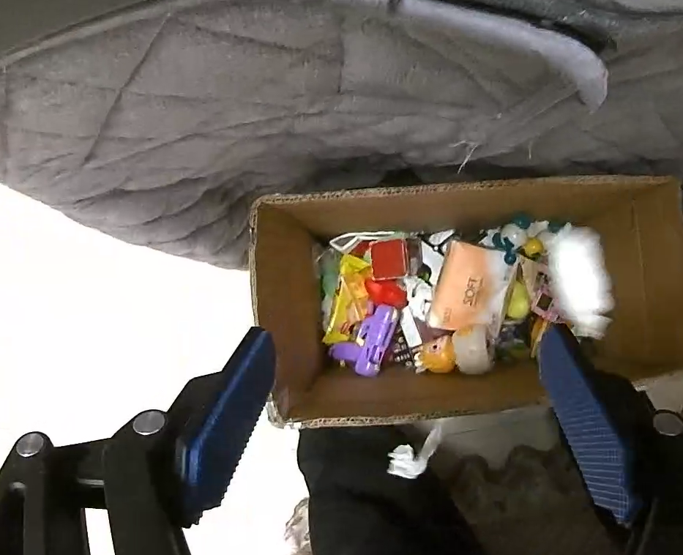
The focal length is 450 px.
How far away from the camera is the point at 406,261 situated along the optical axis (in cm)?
56.0

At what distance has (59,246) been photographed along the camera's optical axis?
0.795m

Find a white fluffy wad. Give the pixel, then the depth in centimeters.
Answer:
(583, 278), 49.3 centimeters

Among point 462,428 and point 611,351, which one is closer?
point 611,351

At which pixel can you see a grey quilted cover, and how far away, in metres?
(188,113), 0.180 metres

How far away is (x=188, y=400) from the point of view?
0.304ft

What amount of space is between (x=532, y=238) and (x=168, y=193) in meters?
0.421

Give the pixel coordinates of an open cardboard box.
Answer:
(290,260)

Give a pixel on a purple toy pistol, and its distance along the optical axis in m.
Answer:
(367,348), 0.551 m

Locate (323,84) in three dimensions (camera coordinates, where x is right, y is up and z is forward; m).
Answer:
(-0.009, 0.075, 0.166)

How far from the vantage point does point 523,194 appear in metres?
0.381

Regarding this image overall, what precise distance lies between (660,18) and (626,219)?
0.382m

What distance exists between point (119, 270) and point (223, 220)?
1.560 ft

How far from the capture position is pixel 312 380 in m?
0.495

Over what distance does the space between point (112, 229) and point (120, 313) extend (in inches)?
20.17

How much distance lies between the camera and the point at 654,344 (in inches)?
14.75

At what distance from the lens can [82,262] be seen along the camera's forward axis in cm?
78.3

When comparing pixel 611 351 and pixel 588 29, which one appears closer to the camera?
pixel 588 29

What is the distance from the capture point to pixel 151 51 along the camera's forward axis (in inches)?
4.88

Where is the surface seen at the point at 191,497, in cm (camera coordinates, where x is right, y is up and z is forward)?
(-3.0, -4.2, 7.5)

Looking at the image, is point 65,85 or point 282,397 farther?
point 282,397

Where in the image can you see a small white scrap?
(408, 461)
